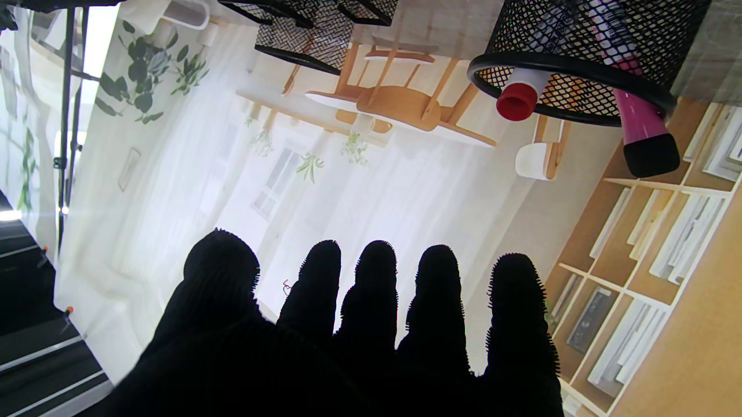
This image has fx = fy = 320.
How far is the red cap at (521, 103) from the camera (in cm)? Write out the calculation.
Actual span ~ 1.4 cm
Opposite edges: (502, 92), (533, 111)
Apparent span = sqrt((533 - 502)**2 + (111 - 92)**2) = 36 px
Depth = focal length * actual span / apparent span = 320 * 1.4 / 36 = 12.4 cm
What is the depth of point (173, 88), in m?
0.966
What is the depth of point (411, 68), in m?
0.528
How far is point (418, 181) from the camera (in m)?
0.481
